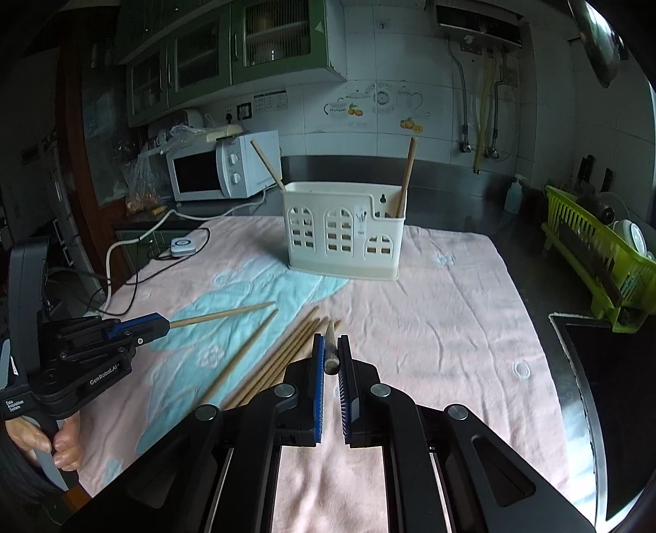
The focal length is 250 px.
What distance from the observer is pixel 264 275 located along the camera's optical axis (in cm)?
44.2

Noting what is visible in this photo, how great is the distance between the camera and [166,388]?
0.245 metres

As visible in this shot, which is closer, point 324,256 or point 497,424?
point 497,424

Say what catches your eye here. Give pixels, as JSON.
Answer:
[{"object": "chopstick", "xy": [330, 347]}]

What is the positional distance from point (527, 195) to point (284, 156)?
110.4cm

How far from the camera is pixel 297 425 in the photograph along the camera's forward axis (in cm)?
6.6

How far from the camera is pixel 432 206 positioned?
79.7cm

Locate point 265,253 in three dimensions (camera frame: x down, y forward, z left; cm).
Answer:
(-5.3, 50.8, 12.7)

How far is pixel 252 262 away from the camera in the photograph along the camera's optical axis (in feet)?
1.571

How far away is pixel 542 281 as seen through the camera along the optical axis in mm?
414

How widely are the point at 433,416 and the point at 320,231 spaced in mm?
350

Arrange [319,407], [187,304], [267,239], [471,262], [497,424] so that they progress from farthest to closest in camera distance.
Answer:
[267,239] → [471,262] → [187,304] → [497,424] → [319,407]

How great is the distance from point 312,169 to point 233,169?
40.8 centimetres

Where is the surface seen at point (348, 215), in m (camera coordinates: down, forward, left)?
(-0.093, 0.365, -0.031)

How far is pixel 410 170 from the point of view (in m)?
0.278

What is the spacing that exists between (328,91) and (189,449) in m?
1.212

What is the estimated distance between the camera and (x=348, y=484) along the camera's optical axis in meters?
0.166

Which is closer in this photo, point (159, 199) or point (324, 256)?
point (324, 256)
